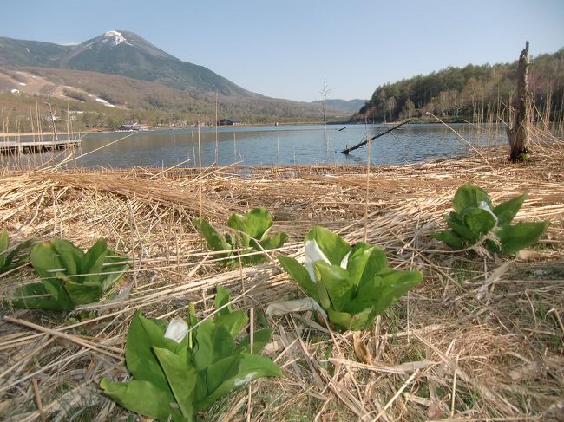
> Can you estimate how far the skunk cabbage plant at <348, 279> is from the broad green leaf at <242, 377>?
41.1 cm.
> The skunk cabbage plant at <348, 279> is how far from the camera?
119.2 cm.
